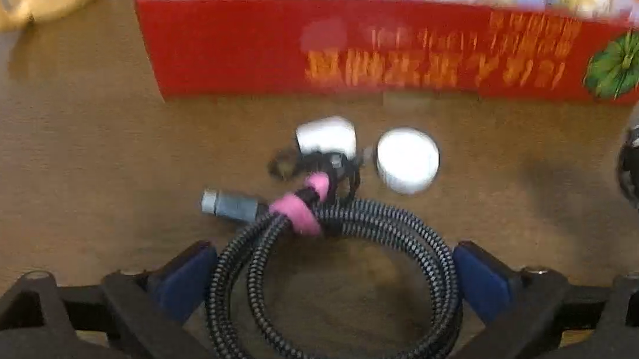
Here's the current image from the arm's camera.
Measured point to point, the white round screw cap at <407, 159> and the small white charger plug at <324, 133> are 4 centimeters apart.
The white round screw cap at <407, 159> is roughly 3 centimeters across.
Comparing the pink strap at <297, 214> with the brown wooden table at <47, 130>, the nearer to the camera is the pink strap.
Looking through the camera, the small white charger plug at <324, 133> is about 22 centimeters away.
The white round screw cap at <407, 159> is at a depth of 21 centimeters.
